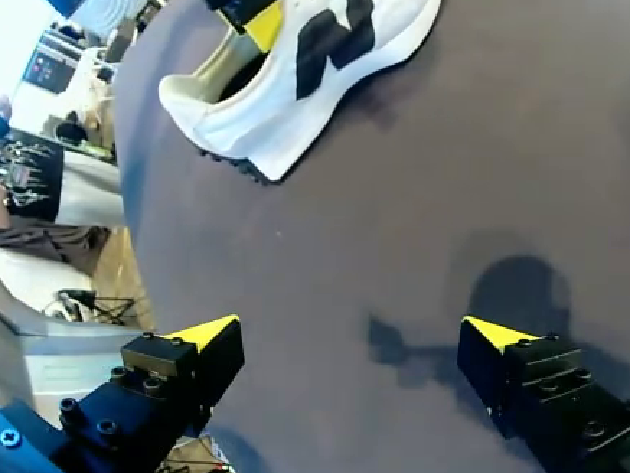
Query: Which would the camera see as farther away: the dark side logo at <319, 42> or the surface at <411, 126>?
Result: The surface at <411, 126> is more distant.
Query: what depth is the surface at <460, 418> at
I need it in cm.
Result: Its depth is about 17.0 cm.
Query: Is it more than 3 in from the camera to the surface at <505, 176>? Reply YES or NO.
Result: YES
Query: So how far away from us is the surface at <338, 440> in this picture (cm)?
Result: 21.6 cm from the camera.
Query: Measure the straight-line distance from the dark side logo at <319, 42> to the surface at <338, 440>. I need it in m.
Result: 0.309 m or so.
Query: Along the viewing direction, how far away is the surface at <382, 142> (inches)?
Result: Somewhere near 8.8 in.
